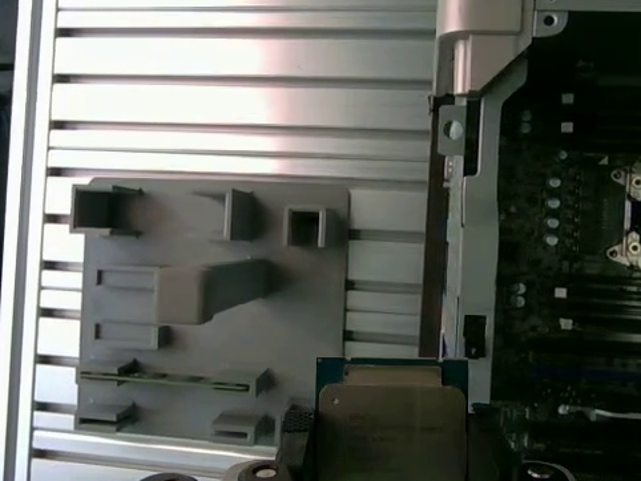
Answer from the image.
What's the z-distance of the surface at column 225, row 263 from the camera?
344 millimeters
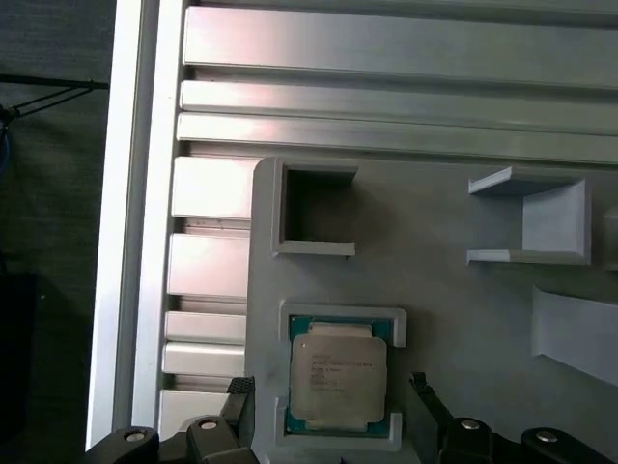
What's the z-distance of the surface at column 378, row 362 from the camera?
173 millimeters
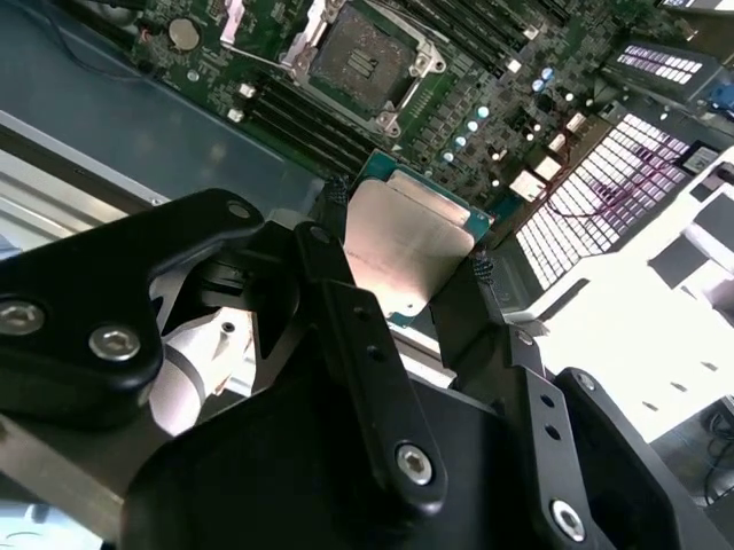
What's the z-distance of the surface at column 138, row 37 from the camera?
317 millimeters
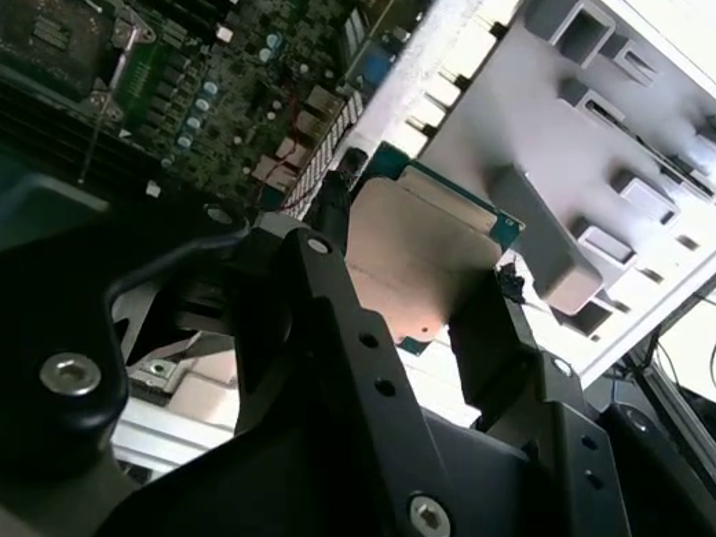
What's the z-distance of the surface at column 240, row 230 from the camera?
106 millimeters
